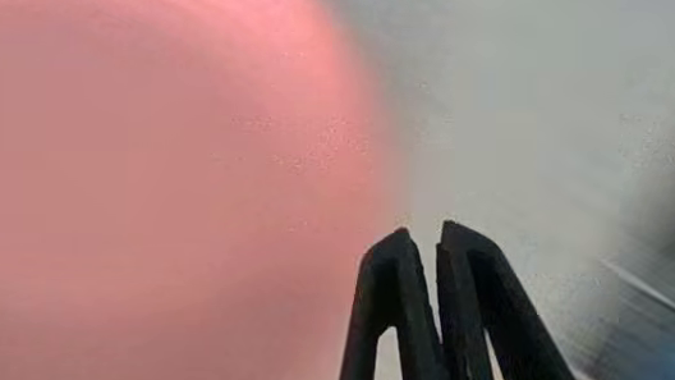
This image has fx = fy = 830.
the surface at (336, 82) observed depth: 26 cm
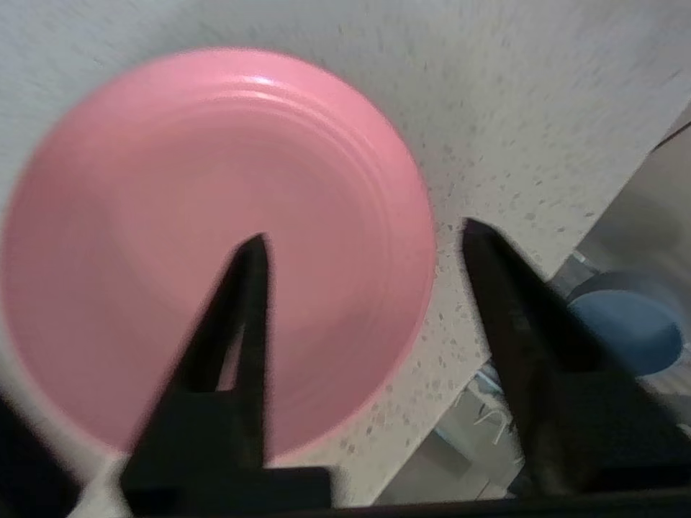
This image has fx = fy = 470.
the surface at (387, 301) observed depth: 22 cm
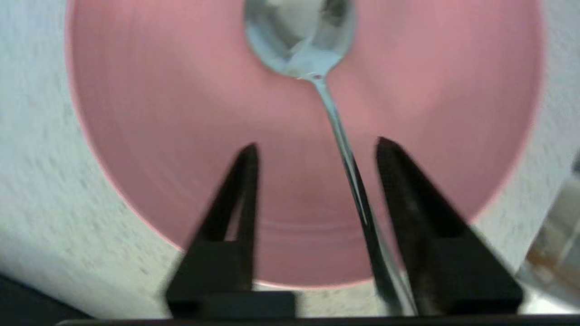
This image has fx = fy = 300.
the surface at (169, 59) observed depth: 13 cm
